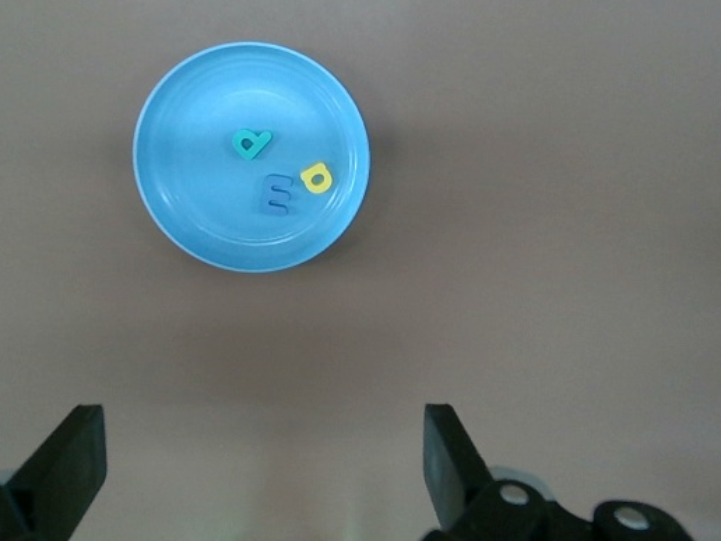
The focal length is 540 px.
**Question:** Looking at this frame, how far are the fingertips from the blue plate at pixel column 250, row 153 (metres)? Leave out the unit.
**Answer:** 0.325

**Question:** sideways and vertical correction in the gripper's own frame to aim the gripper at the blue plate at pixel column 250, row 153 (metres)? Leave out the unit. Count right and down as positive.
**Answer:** -0.033, -0.086

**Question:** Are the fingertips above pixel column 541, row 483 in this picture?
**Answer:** yes

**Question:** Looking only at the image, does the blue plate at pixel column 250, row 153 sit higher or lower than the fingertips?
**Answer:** higher

